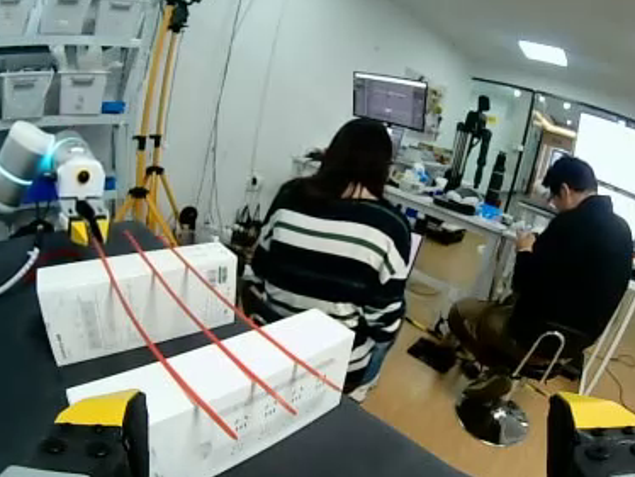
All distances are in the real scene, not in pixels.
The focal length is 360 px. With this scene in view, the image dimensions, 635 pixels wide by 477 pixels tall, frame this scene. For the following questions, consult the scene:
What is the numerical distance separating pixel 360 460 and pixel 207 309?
0.286m

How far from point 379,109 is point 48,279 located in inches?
96.78

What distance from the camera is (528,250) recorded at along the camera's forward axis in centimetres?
123.5

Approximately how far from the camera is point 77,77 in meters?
1.359

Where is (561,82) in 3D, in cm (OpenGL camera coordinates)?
(354.3, 236.0, -402.2)

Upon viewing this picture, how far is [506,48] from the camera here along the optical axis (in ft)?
12.441

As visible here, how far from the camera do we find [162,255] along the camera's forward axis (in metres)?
0.450

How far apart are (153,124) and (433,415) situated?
230.1cm

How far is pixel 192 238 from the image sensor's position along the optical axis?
2229 millimetres

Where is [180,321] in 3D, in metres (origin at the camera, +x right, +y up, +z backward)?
(-0.189, -0.113, -0.458)

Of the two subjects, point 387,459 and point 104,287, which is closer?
point 387,459

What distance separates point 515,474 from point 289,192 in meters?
1.357

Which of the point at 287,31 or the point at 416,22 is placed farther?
the point at 416,22

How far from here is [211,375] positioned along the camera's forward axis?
269mm

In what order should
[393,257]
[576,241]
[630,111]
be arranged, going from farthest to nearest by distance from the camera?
[630,111], [576,241], [393,257]

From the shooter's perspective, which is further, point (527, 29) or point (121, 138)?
point (527, 29)

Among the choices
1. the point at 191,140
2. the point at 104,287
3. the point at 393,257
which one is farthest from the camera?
the point at 191,140

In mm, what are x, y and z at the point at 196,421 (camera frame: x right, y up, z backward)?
(-97, -140, -240)

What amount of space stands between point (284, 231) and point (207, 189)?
2072 millimetres

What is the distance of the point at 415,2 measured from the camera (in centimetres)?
330.3

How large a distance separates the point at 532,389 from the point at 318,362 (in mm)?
1812

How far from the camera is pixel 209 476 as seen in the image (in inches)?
10.68

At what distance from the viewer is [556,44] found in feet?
9.866
